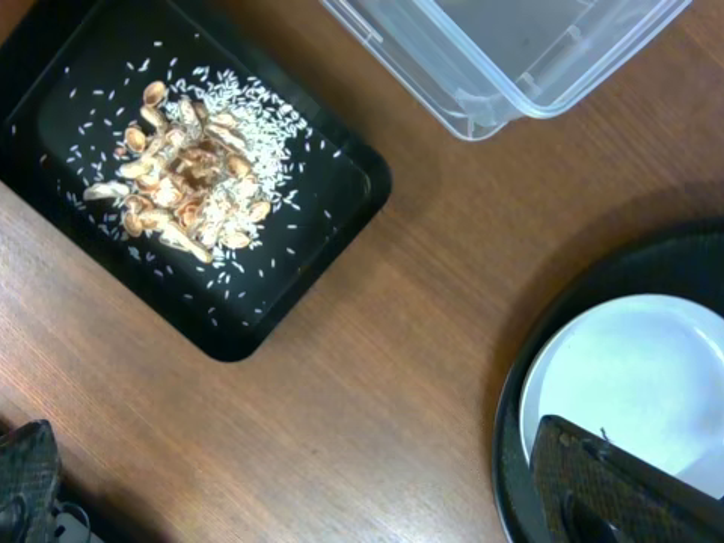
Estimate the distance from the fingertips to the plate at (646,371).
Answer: 15.8 inches
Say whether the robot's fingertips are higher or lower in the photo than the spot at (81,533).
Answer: higher
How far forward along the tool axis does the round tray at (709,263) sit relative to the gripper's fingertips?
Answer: 10.7 inches
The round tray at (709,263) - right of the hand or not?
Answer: yes
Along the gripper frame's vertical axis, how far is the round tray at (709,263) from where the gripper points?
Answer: 3.4 inches down
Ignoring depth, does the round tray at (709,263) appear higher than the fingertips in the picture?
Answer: yes
